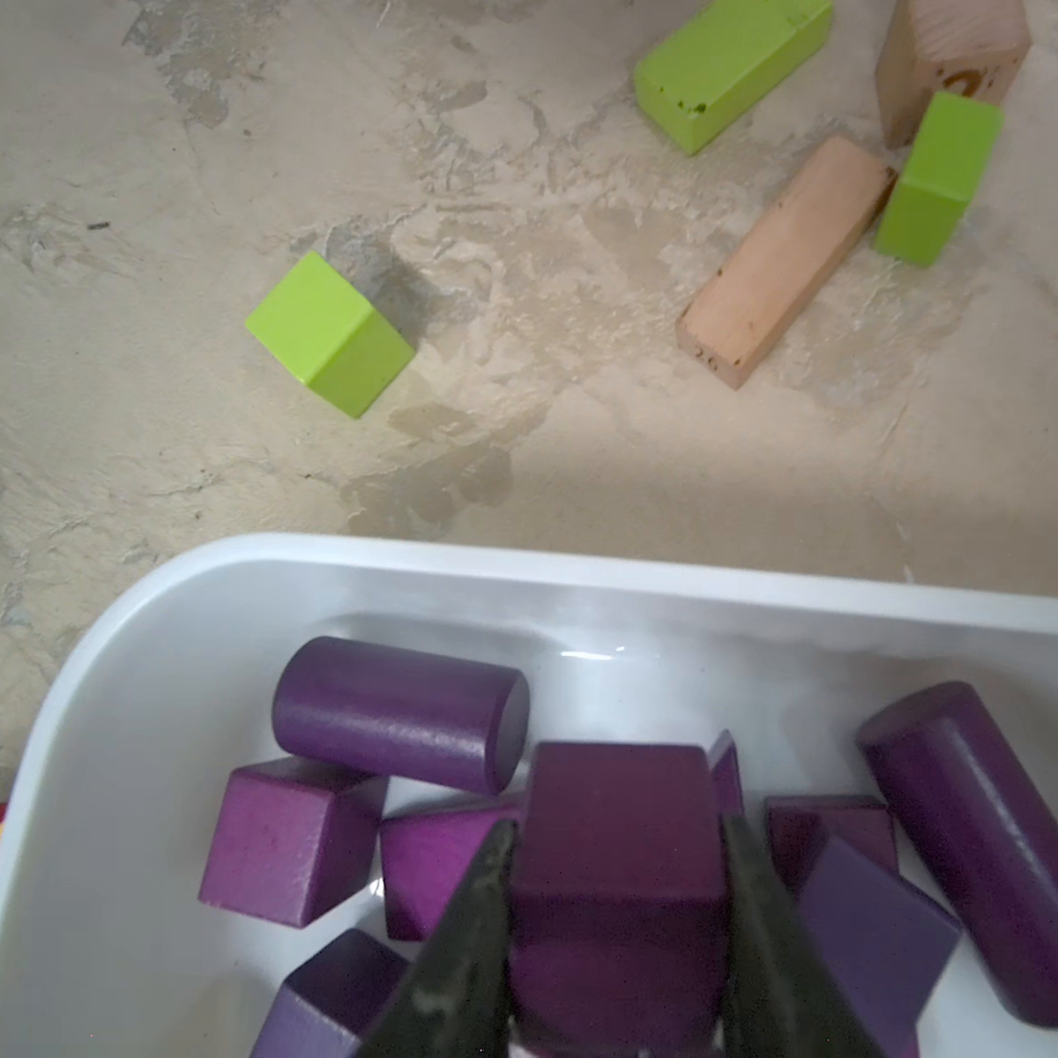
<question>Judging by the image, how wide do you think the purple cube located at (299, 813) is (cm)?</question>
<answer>4.0 cm</answer>
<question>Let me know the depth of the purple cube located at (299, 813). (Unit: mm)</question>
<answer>148 mm</answer>
